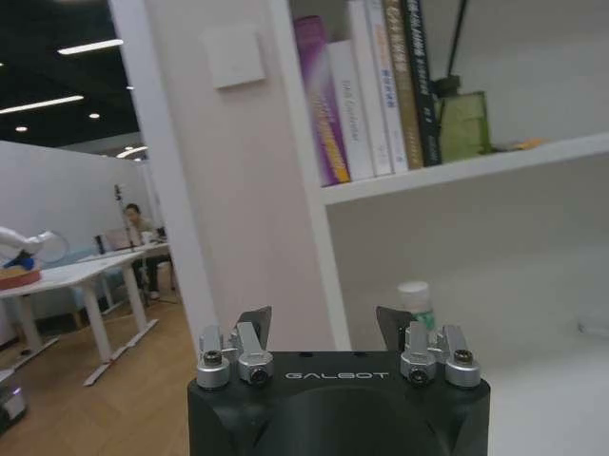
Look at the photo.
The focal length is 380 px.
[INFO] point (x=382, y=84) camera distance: 17.5 inches
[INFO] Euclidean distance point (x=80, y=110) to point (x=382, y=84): 268.7 inches
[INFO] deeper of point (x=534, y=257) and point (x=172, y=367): point (x=172, y=367)
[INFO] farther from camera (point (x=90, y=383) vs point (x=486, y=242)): point (x=90, y=383)
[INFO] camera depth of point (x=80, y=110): 232.8 inches
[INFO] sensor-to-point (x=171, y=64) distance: 24.1 inches
